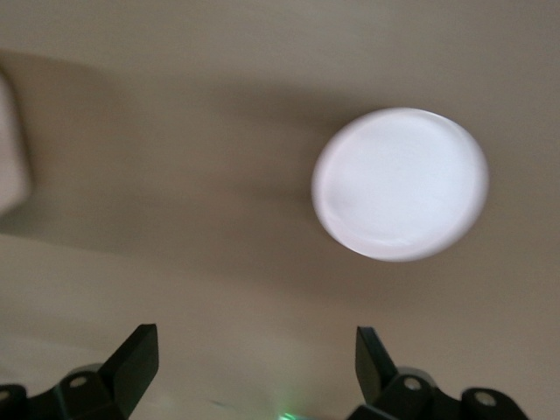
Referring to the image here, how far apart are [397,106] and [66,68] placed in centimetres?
38.0

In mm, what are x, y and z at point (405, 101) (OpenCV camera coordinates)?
(135, -121, 369)

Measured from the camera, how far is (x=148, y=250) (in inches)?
19.11

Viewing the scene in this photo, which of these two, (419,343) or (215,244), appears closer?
(215,244)

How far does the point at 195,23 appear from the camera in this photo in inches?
14.02

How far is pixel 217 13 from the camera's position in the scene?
0.350 m

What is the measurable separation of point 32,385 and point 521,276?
2.803 ft

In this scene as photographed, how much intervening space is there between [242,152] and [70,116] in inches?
8.54

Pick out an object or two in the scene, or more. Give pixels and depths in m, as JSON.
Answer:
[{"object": "pink plate", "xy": [400, 184], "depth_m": 0.407}]

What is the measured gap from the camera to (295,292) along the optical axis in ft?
1.610

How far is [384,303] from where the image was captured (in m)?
0.483

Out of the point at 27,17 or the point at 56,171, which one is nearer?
the point at 27,17

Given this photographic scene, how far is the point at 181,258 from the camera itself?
486 mm

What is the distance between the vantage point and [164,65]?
37.7 centimetres

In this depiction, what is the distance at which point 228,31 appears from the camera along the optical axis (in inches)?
14.04

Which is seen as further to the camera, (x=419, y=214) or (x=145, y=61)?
(x=419, y=214)

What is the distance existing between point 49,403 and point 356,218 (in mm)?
371

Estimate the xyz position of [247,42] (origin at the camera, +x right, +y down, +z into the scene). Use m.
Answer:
(-0.037, -0.180, 0.359)
